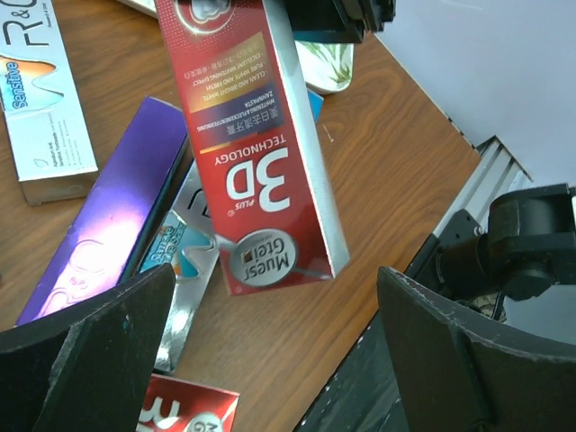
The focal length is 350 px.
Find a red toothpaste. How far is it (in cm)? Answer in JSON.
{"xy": [240, 83], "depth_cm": 16.5}
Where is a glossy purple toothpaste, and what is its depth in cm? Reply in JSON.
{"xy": [101, 249], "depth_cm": 22.3}
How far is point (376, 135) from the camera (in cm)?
45.7
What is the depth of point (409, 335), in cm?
11.0
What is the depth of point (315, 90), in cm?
42.6
